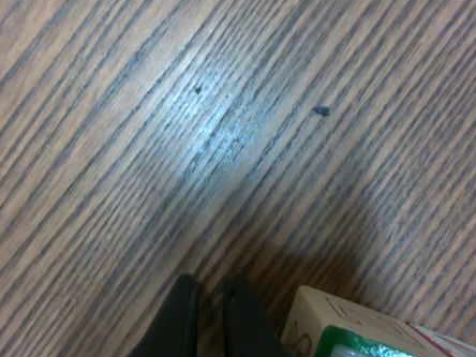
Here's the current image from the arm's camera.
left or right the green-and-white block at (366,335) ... right
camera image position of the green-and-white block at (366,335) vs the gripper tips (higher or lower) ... lower
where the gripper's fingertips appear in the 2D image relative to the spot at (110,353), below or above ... above
